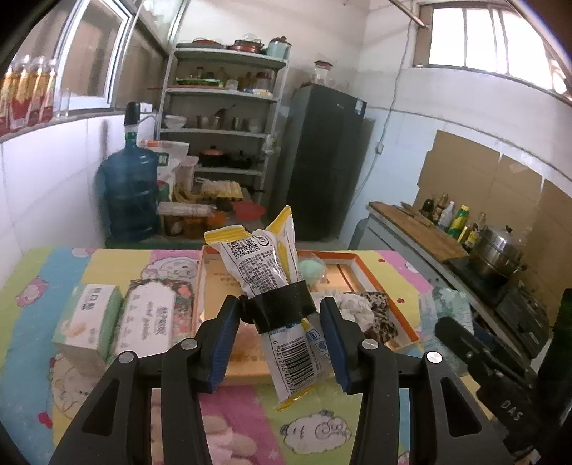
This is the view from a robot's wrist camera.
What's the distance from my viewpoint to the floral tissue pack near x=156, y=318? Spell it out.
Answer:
Eighteen centimetres.
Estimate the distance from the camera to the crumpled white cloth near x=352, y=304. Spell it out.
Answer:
Twenty-seven centimetres.
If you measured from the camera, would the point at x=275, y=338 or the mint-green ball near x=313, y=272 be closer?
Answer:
The point at x=275, y=338.
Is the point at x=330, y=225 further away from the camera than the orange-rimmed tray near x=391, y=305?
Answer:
Yes.
